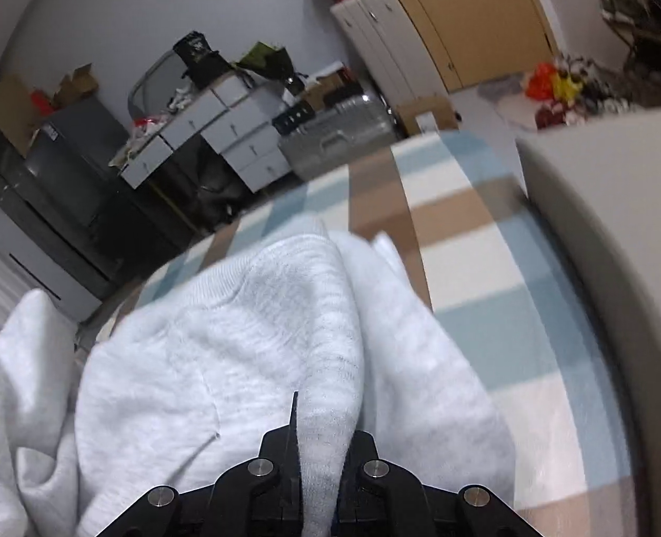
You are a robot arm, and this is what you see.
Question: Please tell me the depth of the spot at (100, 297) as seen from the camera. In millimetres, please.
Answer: around 2235 millimetres

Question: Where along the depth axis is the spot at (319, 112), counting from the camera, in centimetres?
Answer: around 116.6 centimetres

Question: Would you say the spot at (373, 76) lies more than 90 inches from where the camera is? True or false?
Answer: false

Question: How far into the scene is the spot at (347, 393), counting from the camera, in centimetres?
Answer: around 10.3 centimetres

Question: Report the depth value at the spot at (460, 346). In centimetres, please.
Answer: around 16.0 centimetres

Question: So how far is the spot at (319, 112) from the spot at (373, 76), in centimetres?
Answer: around 31.0 centimetres

